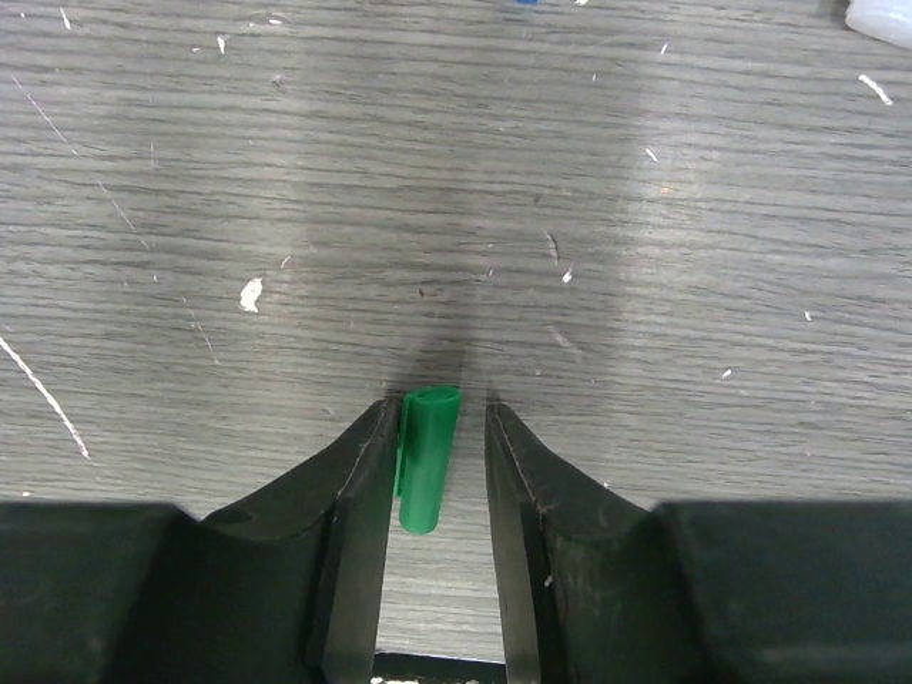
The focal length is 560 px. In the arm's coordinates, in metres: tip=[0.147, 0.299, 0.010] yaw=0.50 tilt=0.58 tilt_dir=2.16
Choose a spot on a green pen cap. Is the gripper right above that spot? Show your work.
Green pen cap: pixel (432, 406)
Spot straight below the gripper: (440, 415)
Gap right in the image ~ -0.001 m
Gap up in the image ~ 0.006 m
Image right, in the arm's axes = (cos(yaw), sin(yaw)) = (cos(0.50), sin(0.50)) = (0.878, 0.479)
Image up, in the arm's axes = (-sin(yaw), cos(yaw)) = (-0.479, 0.878)
Move = gap right * image right + gap up * image up = -0.001 * (0.878, 0.479) + 0.006 * (-0.479, 0.878) = (-0.004, 0.005) m
New position = tip + move = (0.147, 0.299) + (-0.004, 0.005) = (0.143, 0.304) m
Length of the move = sqrt((-0.004)**2 + 0.005**2) = 0.006 m
Lined up (within 0.02 m)? 0.006 < 0.02, so yes
